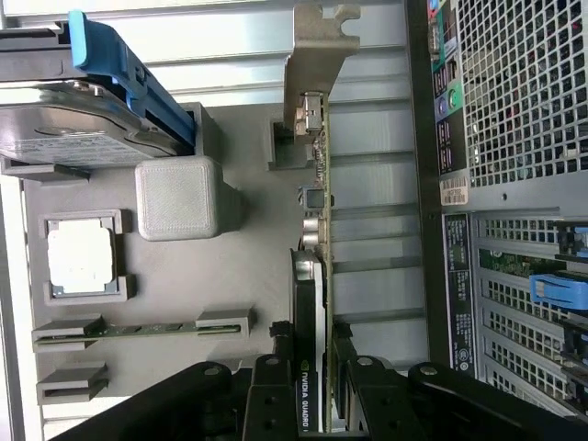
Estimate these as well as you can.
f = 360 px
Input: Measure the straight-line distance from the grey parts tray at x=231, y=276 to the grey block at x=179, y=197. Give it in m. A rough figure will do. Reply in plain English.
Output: Straight line: 0.15 metres.
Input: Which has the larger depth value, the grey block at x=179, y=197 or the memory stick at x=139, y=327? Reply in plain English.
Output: Looks like the memory stick.
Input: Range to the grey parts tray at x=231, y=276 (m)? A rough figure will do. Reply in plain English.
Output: Roughly 0.27 metres.
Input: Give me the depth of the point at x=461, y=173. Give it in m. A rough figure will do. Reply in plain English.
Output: Estimated at 0.23 metres.
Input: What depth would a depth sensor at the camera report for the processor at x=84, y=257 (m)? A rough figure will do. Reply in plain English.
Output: That's 0.25 metres.
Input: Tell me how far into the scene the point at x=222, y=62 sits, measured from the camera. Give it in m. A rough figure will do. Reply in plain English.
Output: 0.27 metres.
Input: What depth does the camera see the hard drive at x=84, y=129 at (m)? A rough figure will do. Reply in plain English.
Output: It's about 0.15 metres away.
